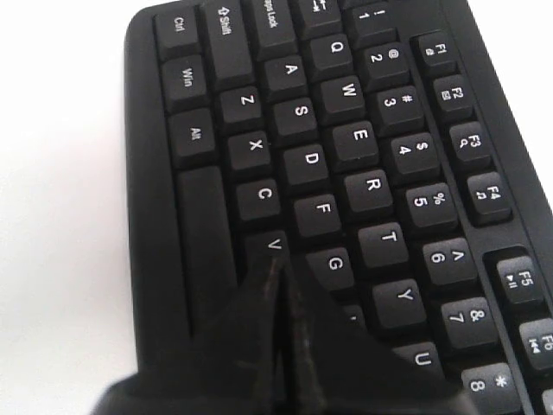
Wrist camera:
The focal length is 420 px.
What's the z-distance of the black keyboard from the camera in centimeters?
15.6
